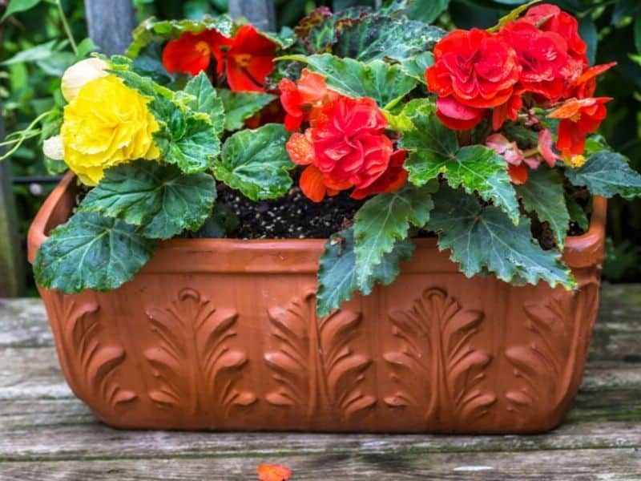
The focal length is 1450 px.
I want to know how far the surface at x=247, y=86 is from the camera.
Depth: 1.307m.
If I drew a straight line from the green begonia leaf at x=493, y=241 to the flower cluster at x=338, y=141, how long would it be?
Roughly 0.141m in a straight line.
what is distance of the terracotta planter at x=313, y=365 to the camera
Somewhere near 1.203m.
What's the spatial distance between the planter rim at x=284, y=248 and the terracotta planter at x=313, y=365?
About 0.108m apart.
